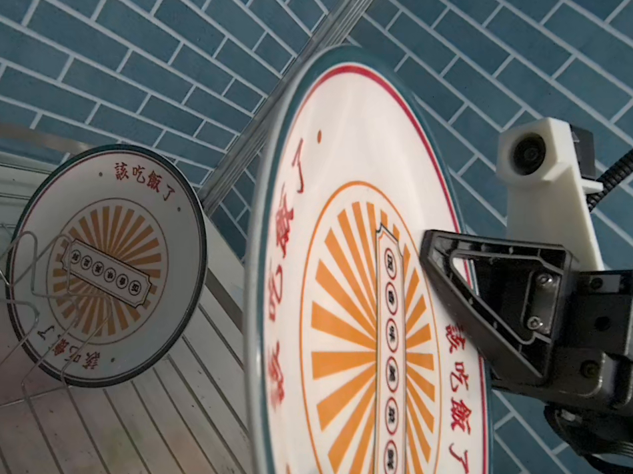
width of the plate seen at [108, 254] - 153 mm
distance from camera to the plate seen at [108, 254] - 360 mm
